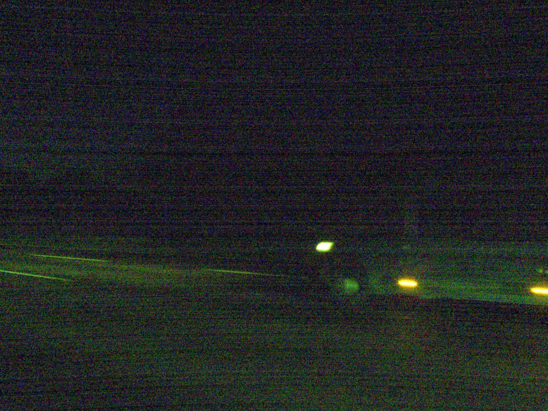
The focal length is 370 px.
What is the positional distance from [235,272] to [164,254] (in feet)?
29.7

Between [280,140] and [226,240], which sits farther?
[280,140]

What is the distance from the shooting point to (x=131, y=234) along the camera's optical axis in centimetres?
2770

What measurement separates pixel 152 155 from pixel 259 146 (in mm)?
6880

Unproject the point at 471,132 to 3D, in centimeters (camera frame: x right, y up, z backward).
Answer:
(902, 319, -1694)

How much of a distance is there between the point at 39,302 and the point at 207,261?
8.44 metres

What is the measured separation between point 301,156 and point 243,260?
220 inches

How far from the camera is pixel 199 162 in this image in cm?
2410

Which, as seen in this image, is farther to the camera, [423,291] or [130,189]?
[130,189]

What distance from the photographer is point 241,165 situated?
70.2 ft

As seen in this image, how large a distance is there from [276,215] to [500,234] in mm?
15877

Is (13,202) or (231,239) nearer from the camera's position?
(231,239)

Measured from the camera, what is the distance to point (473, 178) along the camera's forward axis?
19.5 feet

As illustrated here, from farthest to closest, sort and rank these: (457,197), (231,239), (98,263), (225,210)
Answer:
(225,210) → (231,239) → (98,263) → (457,197)

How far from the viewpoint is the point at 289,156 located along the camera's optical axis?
19.4 m

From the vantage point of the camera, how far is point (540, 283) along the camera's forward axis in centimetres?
529

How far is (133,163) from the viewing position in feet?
80.5

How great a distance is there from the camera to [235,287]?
8.90 metres

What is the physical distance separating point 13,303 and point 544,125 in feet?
56.7

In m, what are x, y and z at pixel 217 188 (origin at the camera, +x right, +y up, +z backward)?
(-3.20, 0.93, -21.23)

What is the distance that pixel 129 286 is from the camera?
359 inches

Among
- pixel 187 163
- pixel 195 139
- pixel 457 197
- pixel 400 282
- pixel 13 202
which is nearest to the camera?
pixel 457 197

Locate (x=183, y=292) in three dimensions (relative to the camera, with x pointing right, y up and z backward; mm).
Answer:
(-2001, -1869, -8202)
